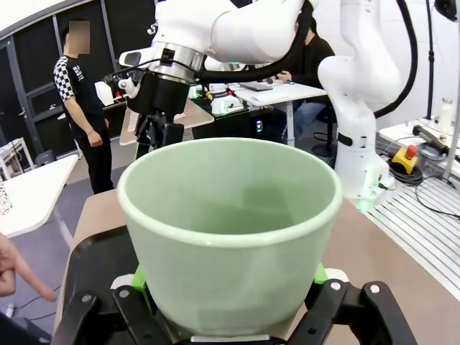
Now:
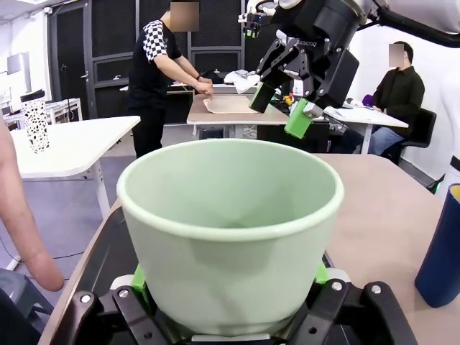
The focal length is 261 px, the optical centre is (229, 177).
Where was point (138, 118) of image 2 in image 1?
[76, 156]
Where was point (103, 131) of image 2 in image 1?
[52, 176]
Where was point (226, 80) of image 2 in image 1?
hidden
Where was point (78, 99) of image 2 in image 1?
[22, 138]
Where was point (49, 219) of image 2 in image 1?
[27, 261]
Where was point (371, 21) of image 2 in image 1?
[197, 80]
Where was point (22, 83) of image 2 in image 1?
out of view
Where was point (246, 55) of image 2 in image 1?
hidden
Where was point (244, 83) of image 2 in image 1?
hidden
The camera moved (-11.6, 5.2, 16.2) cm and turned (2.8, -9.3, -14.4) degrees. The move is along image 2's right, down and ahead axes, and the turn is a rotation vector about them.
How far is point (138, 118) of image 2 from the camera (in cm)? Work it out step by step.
Same point in image 1: (76, 156)
Lens distortion: too large to triangulate
Estimated depth ≈ 102.0 cm
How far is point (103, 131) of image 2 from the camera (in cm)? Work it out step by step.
Same point in image 1: (52, 176)
Lens distortion: too large to triangulate
Estimated depth ≈ 81.7 cm
